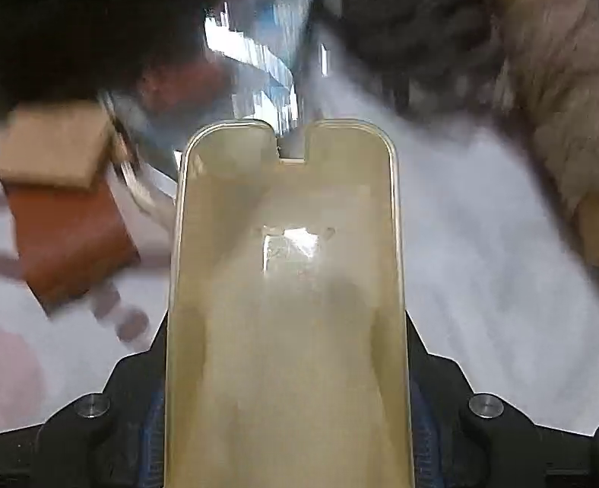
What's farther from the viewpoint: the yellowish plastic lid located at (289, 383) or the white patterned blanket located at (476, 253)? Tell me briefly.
The more distant is the white patterned blanket.
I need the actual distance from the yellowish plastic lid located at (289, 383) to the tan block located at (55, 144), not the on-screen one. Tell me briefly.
About 146 mm.
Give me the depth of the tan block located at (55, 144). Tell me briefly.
Roughly 172 mm.
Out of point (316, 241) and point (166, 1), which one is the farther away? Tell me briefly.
I think point (166, 1).
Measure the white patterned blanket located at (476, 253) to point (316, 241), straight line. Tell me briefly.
Approximately 88 mm.
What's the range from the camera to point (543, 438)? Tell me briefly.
Around 74 mm.
